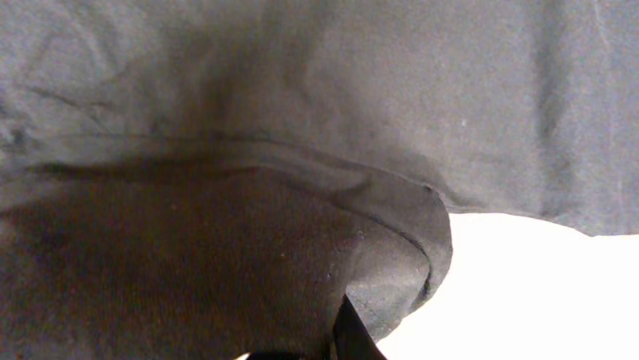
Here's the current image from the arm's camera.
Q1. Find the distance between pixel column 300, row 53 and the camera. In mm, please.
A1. 143 mm, roughly.

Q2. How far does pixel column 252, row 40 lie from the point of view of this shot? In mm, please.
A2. Its depth is about 141 mm.

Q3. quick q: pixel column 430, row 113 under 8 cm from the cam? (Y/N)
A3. N

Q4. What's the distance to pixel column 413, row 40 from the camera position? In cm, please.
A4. Maybe 14.2 cm.

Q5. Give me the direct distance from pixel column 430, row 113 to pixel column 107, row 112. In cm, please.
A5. Roughly 15.1 cm.

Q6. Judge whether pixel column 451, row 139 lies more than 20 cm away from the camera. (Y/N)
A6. N

